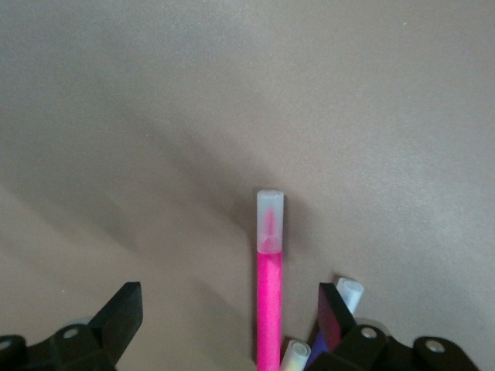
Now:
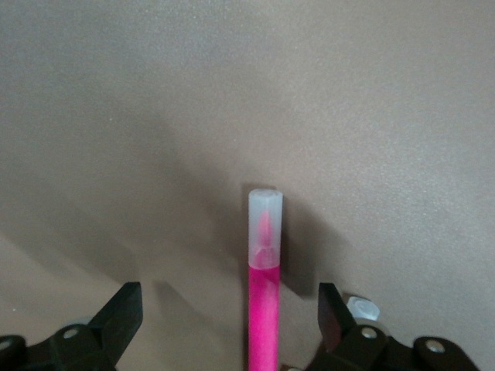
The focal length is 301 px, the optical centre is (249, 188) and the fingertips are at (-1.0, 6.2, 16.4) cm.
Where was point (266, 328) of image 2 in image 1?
[271, 306]
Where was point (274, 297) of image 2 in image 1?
[278, 277]
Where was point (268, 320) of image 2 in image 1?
[273, 298]
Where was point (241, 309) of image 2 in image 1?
[245, 282]
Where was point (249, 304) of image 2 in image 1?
[256, 284]
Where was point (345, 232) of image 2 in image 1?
[335, 224]
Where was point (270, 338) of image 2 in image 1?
[275, 314]
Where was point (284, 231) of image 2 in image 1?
[284, 222]
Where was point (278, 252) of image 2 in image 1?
[281, 240]
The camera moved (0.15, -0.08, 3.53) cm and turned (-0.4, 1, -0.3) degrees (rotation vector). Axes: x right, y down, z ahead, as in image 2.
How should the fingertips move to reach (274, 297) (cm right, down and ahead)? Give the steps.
Same point in image 1: (278, 277)
Lens distortion: small
With the camera's turn undone = (278, 277) rotated by (0.4, -1, 0.3) degrees = (272, 275)
Parallax in y = 275 - 297 = -22 px
Pixels from centre = 275 - 188 = 87 px
Depth = (focal length * move down - pixels from centre * move ahead) / parallax = (301 * (-0.08) - 87 * 3.53) / (-22) = (-24.08 - 307.11) / (-22) = -331.19 / (-22) = 15.1 cm
Right of the camera = (x - centre x) * depth / focal length = (274 - 249) * 15.1 / 301 = 1.3 cm
Down from the camera = (y - centre y) * depth / focal length = (297 - 188) * 15.1 / 301 = 5.5 cm
Offset = (right, down, depth) - fingertips = (1.3, 5.5, 15.1) - (-1.0, 6.2, 16.4) = (2.3, -0.7, -1.3) cm
Would closing now pinch that exact spot? maybe
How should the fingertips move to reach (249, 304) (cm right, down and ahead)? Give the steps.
Same point in image 1: (256, 284)
Lens distortion: small
With the camera's turn undone = (256, 284) rotated by (0.4, -1, 0.3) degrees = (250, 282)
Parallax in y = 282 - 304 = -22 px
Pixels from centre = 282 - 188 = 94 px
Depth = (focal length * move down - pixels from centre * move ahead) / parallax = (301 * (-0.08) - 94 * 3.53) / (-22) = (-24.08 - 331.82) / (-22) = -355.9 / (-22) = 16.2 cm
Right of the camera = (x - centre x) * depth / focal length = (249 - 249) * 16.2 / 301 = 0.0 cm
Down from the camera = (y - centre y) * depth / focal length = (304 - 188) * 16.2 / 301 = 6.2 cm
Offset = (right, down, depth) - fingertips = (0.0, 6.2, 16.2) - (-1.0, 6.2, 16.4) = (1.0, 0.0, -0.2) cm
Would closing now pinch that exact spot? yes
